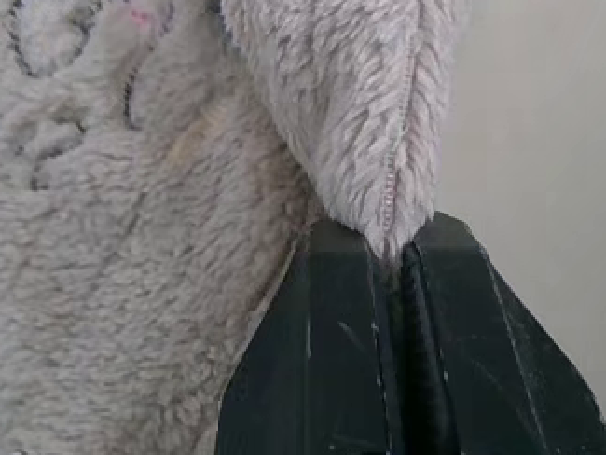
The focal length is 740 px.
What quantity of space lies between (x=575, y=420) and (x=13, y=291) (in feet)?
0.242

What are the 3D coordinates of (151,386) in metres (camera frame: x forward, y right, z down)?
(0.095, -0.019, 0.020)

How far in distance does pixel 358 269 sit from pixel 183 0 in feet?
0.168

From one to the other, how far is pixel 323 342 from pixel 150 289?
3.8 centimetres

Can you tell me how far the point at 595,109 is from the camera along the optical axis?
0.097 meters

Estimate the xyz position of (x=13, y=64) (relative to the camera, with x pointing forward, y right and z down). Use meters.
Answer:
(0.105, -0.042, -0.024)

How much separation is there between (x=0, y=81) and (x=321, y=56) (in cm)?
4.9

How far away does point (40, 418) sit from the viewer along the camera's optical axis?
9.8 cm

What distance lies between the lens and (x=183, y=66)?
10.3 centimetres

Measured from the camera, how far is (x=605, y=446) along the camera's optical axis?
0.204ft

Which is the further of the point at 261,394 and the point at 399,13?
the point at 399,13

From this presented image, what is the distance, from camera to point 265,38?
0.091 metres

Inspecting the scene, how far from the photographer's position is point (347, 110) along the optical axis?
0.086 meters

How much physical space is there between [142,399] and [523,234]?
0.053 meters

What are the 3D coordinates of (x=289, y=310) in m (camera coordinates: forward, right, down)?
(0.072, -0.001, 0.008)

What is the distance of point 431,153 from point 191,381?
4.1 cm

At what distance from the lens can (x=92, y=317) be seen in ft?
0.326

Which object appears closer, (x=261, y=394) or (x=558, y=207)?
(x=261, y=394)

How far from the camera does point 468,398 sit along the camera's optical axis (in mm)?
64

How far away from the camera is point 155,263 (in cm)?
9.9
